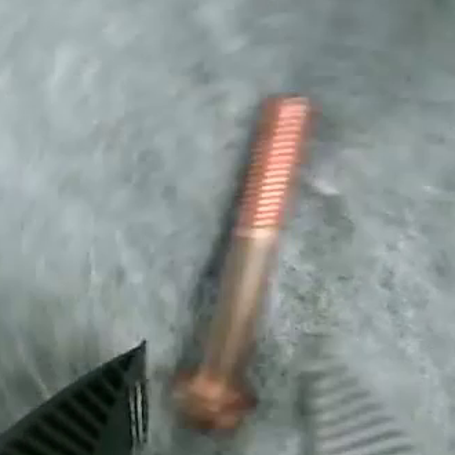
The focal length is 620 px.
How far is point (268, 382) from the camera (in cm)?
15.4
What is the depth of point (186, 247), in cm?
15.0
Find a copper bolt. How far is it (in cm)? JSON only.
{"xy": [215, 399], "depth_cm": 14.8}
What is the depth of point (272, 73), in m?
0.132
